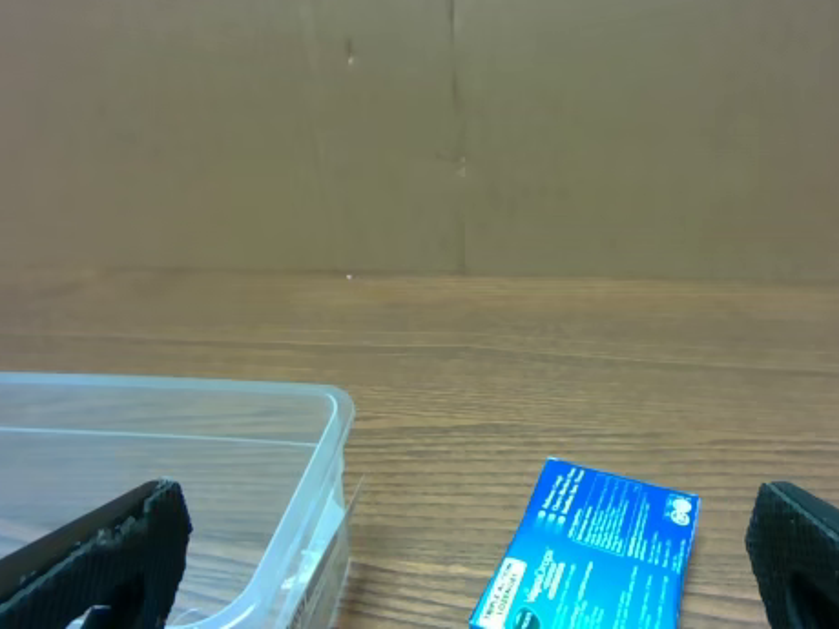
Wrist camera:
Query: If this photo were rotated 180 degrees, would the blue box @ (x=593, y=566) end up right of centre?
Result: no
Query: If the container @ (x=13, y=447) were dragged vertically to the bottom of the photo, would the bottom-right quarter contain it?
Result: no
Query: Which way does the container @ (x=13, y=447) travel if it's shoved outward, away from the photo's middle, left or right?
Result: left
